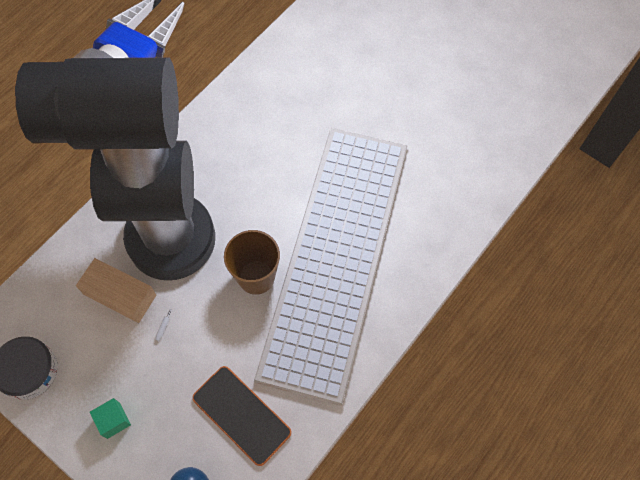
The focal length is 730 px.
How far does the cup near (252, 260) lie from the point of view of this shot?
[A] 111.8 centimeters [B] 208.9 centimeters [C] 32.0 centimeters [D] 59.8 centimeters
A
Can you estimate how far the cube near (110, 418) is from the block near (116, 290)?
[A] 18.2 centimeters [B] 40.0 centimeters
A
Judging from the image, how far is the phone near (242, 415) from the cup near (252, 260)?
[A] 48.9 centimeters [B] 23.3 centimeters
B
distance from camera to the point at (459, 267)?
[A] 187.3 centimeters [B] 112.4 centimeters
B
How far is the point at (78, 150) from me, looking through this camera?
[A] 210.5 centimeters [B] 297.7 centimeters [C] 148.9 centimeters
A
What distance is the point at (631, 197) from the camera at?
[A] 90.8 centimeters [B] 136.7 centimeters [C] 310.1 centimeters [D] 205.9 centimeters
D
